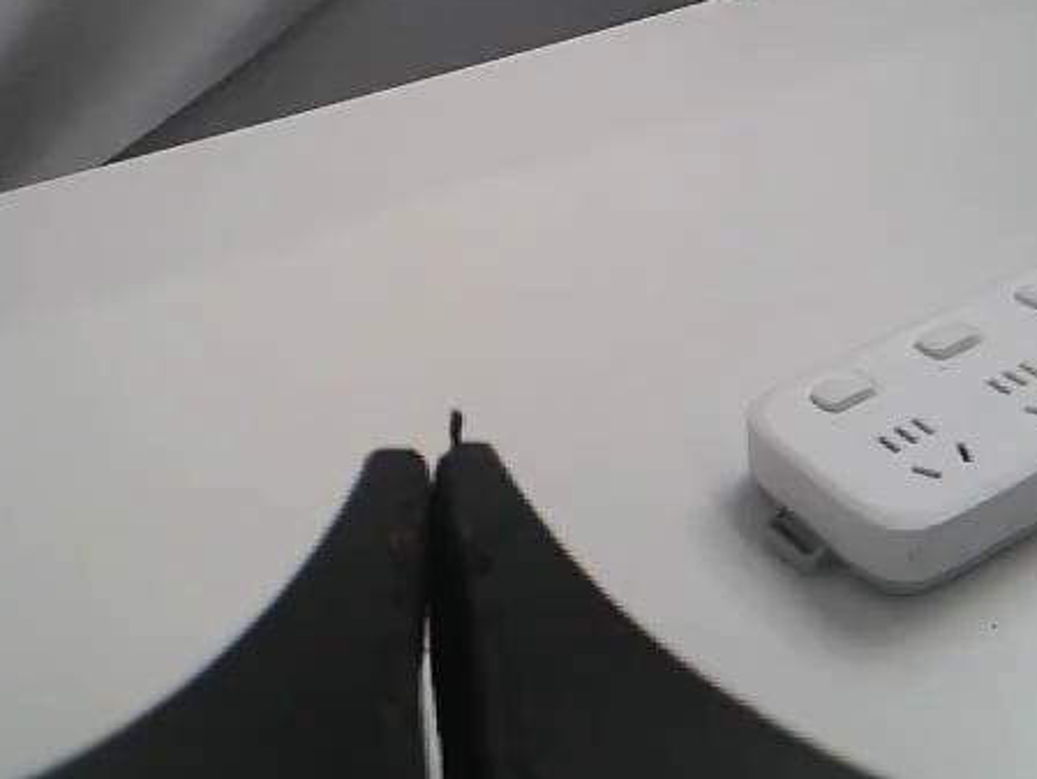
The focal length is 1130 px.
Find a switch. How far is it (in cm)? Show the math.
Location: (945, 343)
Edges: (921, 351), (975, 329)
Apparent size = √((975 - 921)² + (351 - 329)²) = 58 px
True size ≈ 1.9 cm
Distance = focal length · true size / apparent size = 1130 · 1.9 / 58 = 37.0 cm
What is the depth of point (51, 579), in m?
0.383
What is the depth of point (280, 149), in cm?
63.3
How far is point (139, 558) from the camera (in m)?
0.382
